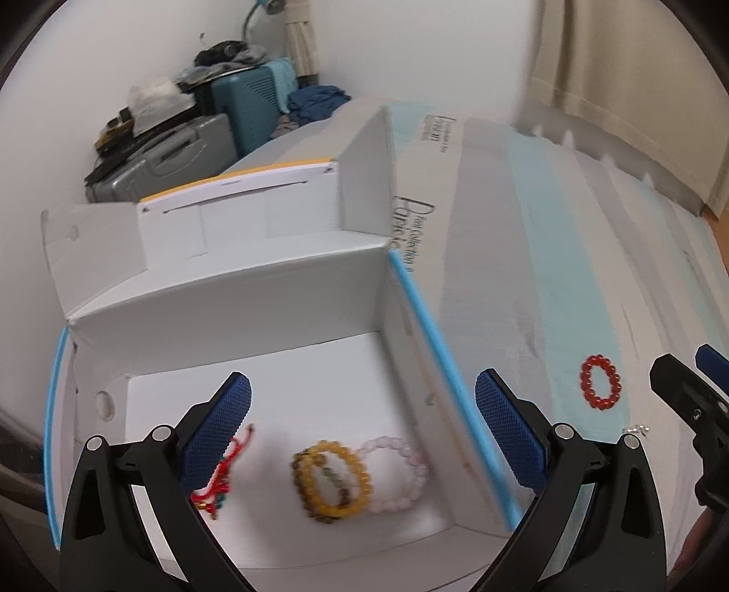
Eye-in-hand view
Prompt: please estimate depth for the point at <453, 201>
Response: 504 millimetres

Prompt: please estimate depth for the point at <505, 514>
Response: 101 millimetres

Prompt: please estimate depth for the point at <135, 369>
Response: 239 millimetres

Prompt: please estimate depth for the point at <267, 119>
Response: 781 millimetres

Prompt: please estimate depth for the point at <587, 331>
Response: 301 millimetres

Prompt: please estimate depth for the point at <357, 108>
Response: 855 millimetres

